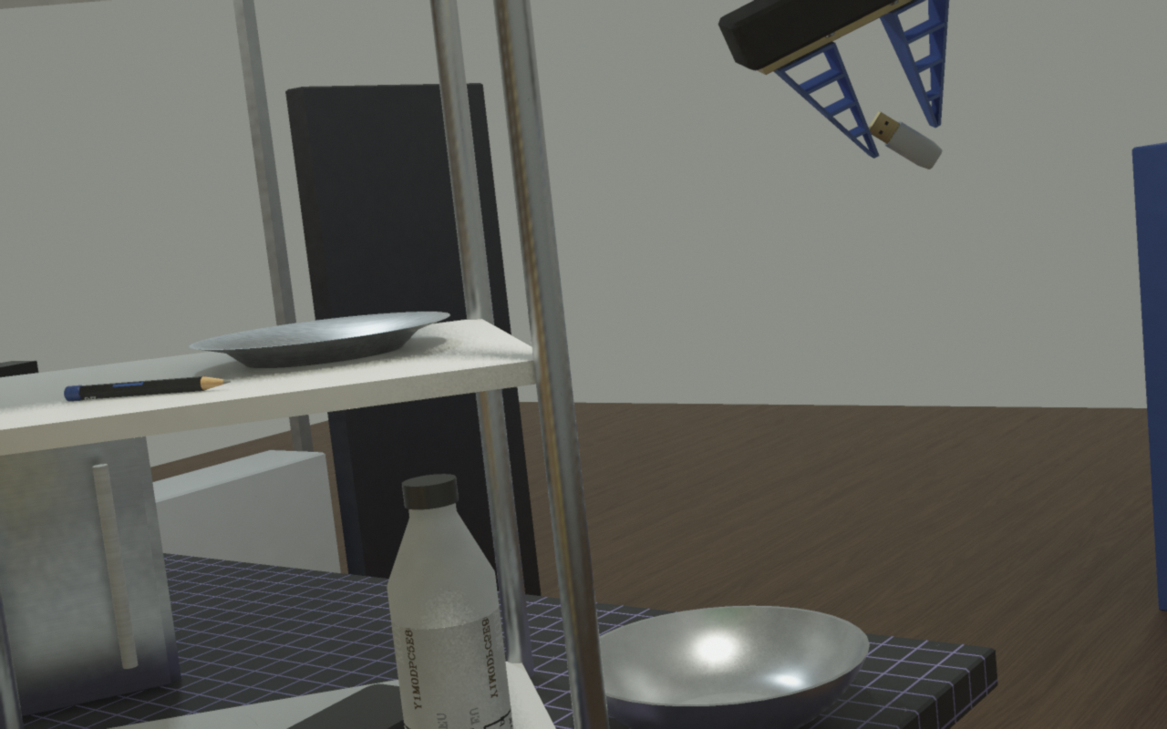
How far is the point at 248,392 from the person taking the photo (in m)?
0.747

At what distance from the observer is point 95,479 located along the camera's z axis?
1.063m

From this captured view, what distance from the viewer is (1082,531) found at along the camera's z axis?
3.560m

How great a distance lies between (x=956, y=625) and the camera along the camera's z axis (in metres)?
2.973

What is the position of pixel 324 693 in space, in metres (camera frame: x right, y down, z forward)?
(-0.184, 0.234, 1.035)

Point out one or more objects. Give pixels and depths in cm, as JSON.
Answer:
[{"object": "bottle", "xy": [446, 618], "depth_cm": 78.3}, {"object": "plug", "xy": [905, 140], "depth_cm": 73.9}]

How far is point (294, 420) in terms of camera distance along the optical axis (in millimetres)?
3443

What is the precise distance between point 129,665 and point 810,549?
2.754 meters

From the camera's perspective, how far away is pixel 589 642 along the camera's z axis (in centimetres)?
76.5

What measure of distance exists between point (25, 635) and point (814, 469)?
12.086ft

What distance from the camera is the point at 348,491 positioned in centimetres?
297.1

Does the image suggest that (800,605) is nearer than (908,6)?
No

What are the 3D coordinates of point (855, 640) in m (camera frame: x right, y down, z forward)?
(0.175, 0.177, 0.938)

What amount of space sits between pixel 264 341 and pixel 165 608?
12.55 inches

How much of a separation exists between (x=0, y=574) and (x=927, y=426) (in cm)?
433.7

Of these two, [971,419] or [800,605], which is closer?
[800,605]

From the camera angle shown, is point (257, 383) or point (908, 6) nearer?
point (908, 6)

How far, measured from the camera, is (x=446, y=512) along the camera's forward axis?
796 millimetres
